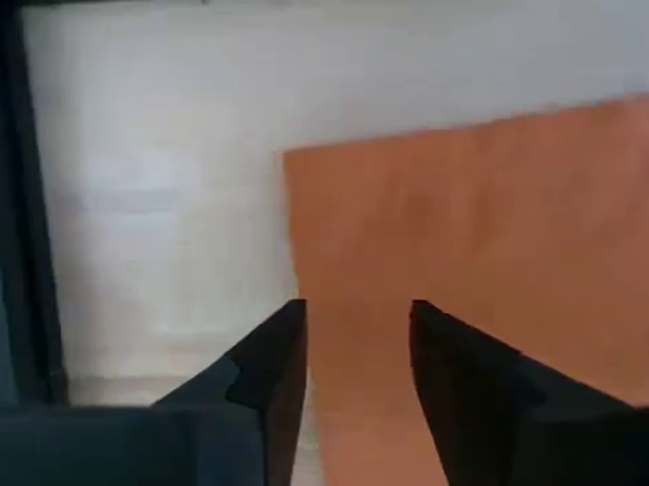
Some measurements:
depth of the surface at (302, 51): 4.7 in
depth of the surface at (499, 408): 2.5 in
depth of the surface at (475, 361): 2.9 in
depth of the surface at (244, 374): 2.6 in
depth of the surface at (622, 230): 4.5 in
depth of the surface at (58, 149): 4.9 in
